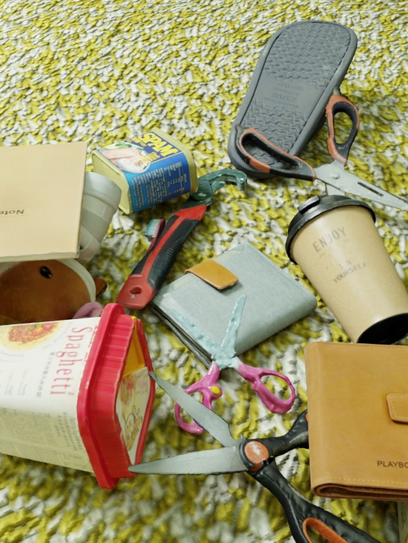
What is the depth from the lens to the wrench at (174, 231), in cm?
72.8
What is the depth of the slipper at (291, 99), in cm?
88.6
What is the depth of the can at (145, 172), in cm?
77.2
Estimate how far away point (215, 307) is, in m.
0.641
